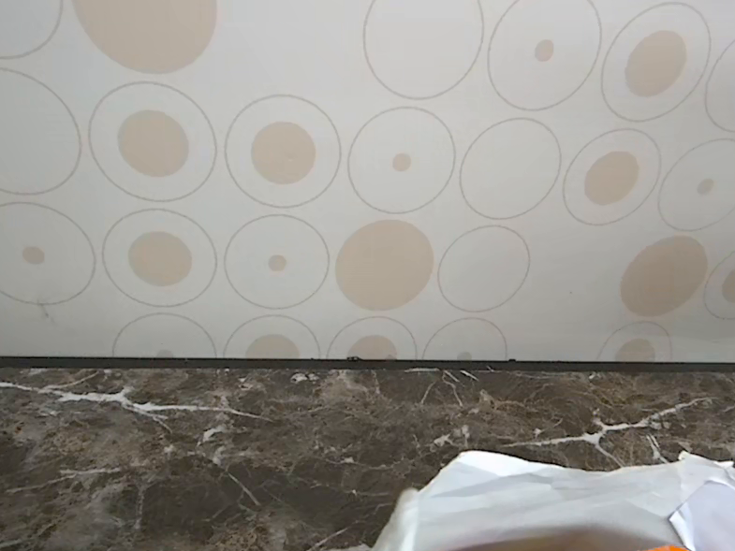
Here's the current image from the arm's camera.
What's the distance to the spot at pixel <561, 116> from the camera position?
59 cm, roughly.

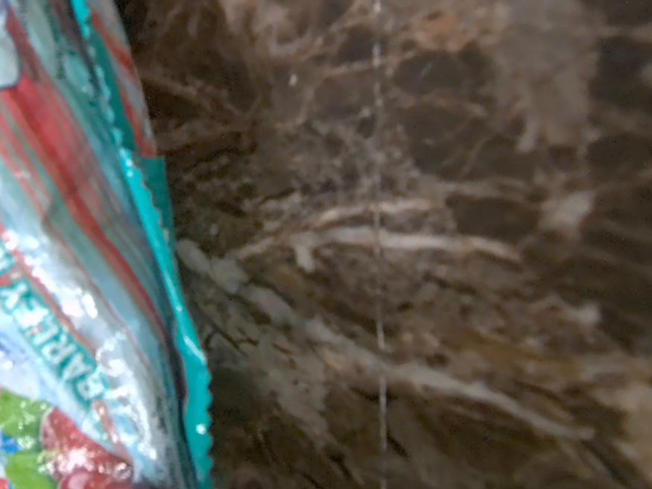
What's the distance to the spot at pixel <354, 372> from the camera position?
9 cm, roughly.

